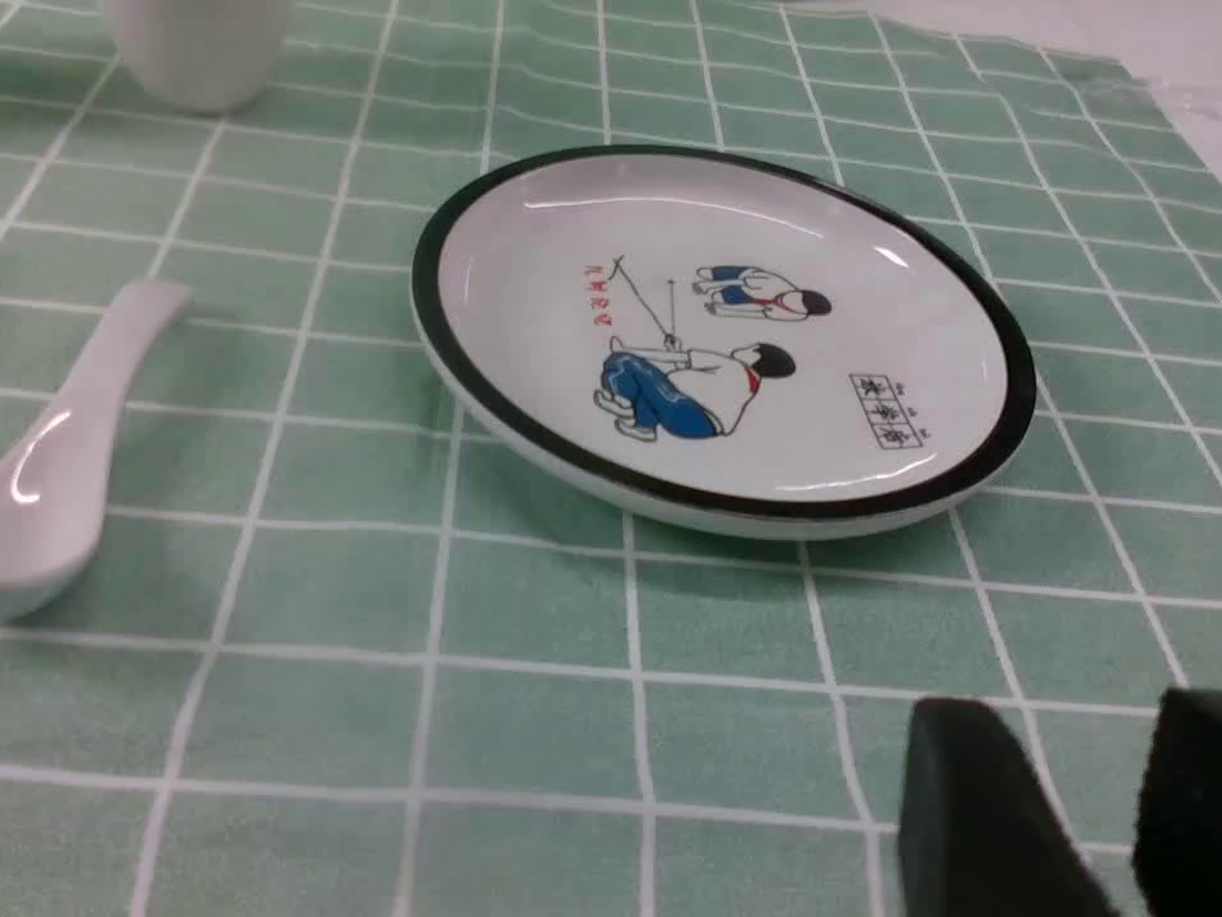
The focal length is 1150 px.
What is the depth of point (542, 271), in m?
0.379
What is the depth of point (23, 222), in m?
0.363
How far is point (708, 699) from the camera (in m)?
0.275
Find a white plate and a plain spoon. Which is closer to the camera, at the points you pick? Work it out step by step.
White plate: pixel (532, 254), depth: about 38.2 cm
Plain spoon: pixel (35, 484), depth: about 28.0 cm
Depths: 28.0 < 38.2
Closer to the camera: plain spoon
